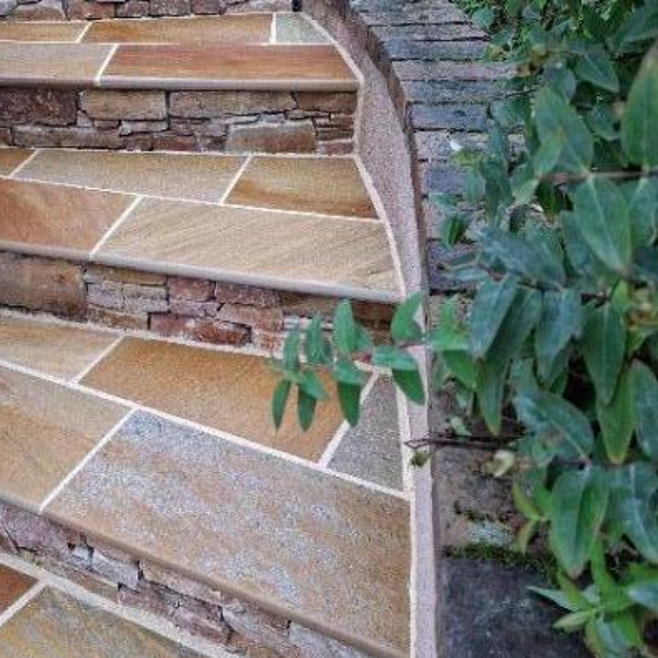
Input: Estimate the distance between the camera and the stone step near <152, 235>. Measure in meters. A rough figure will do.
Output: 2.4
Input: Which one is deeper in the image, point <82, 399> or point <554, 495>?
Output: point <82, 399>
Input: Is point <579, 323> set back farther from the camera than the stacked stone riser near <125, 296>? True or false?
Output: False
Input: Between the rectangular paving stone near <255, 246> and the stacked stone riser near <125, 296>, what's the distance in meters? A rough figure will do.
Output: 0.3
